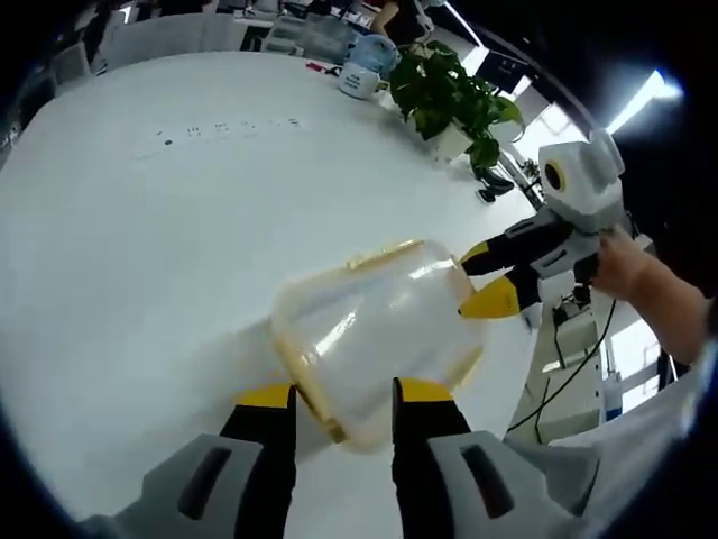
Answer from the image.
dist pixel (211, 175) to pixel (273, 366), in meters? They're about 0.207 meters apart.
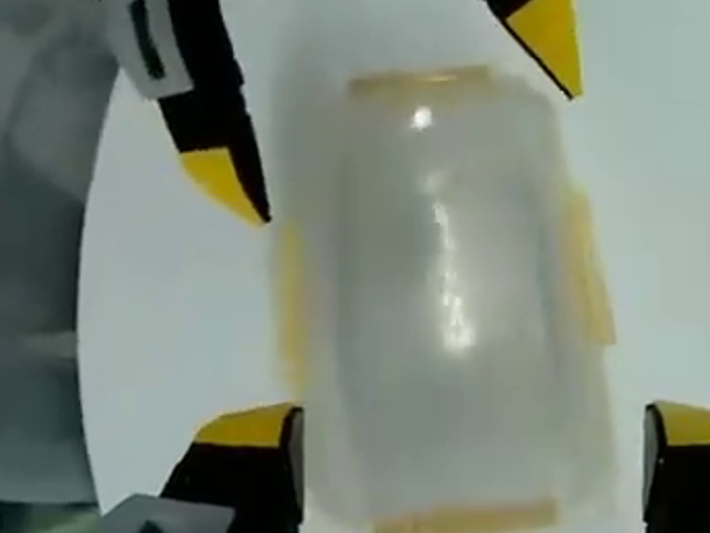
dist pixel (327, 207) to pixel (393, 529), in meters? They're about 0.177 meters apart.
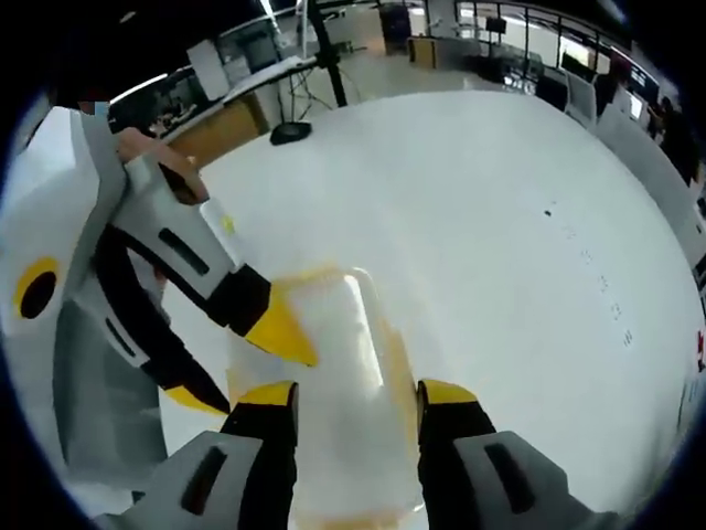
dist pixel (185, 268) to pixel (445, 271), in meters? They're about 0.216 meters apart.
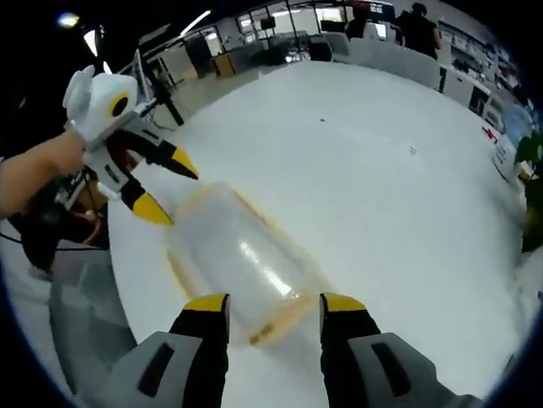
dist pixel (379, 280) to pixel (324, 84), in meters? They're about 0.593 meters apart.
